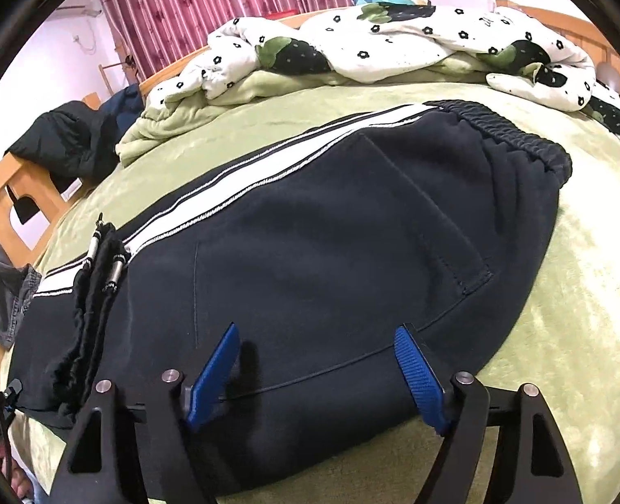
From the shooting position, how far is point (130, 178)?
0.504 meters

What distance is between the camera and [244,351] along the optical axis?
11.9 cm

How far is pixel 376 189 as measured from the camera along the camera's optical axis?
0.162 meters

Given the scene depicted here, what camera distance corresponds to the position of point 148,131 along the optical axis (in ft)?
1.975

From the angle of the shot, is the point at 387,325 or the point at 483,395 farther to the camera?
the point at 387,325

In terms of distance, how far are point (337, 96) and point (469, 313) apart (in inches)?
18.64

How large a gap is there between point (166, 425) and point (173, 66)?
1125 millimetres

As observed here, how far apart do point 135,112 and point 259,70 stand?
62.7 cm

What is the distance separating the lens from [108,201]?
1.493ft

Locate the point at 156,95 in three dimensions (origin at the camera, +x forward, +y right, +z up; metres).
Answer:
(0.668, -0.568, 0.580)

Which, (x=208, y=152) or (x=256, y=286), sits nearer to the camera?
(x=256, y=286)

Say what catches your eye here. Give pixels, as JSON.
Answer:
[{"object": "elastic waistband", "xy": [512, 135]}, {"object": "white flowered quilt", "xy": [394, 43]}]

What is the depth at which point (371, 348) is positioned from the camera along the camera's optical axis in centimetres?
11.0

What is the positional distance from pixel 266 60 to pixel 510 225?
0.660 metres

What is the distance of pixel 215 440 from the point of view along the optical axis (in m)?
0.088

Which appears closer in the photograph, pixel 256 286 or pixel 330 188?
pixel 256 286

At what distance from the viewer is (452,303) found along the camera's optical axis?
0.112m

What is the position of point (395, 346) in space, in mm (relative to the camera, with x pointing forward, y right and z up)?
(106, 40, -44)
